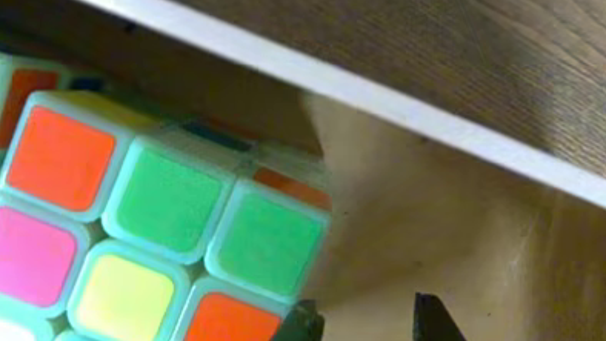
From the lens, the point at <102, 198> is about 110 millimeters away.
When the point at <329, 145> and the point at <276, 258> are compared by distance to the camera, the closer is the point at <276, 258>.
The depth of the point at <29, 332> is 116 millimeters.
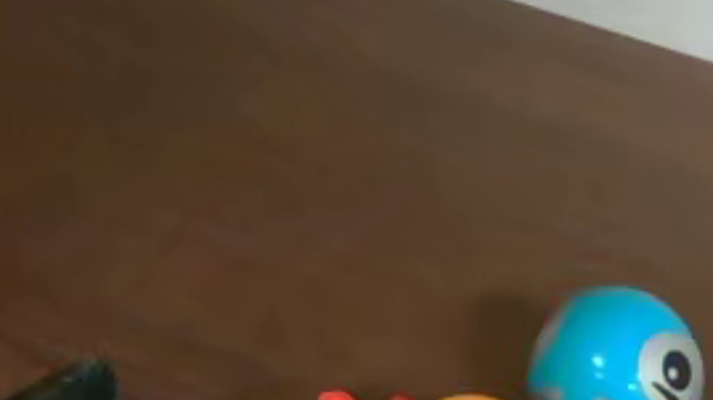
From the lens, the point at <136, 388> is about 313 millimeters away.
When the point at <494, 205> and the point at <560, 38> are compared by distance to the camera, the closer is the point at <494, 205>.
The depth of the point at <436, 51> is 531 millimeters.
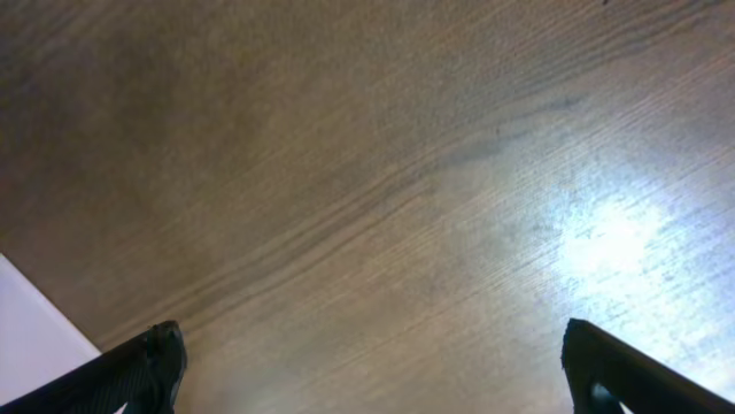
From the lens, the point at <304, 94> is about 206 millimeters away.
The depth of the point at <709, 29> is 201 millimeters.
